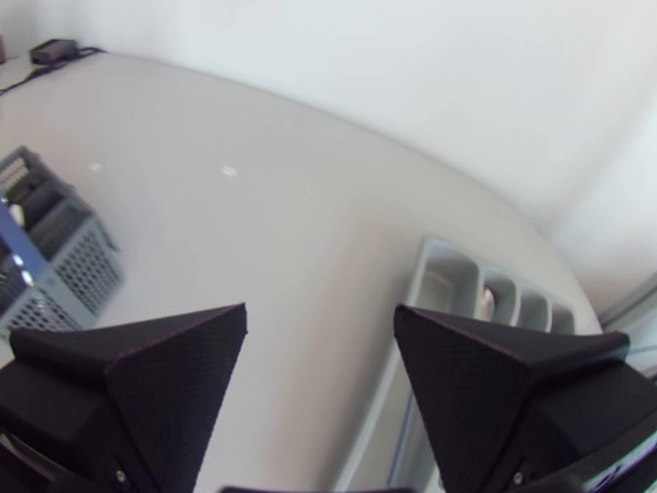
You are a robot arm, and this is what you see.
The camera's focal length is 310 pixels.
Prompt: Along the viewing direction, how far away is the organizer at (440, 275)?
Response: 15.8 inches.

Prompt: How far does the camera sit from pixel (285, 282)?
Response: 14.1 inches.

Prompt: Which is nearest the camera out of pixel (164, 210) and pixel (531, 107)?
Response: Pixel (164, 210).

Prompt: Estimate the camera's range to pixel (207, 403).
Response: 3.1 inches.

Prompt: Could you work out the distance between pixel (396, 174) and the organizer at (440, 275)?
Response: 8.4 inches.

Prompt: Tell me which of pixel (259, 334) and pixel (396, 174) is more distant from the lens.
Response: Pixel (396, 174).

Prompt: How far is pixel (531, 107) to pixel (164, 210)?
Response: 25.0 inches.

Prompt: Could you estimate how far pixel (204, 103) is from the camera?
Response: 21.6 inches.

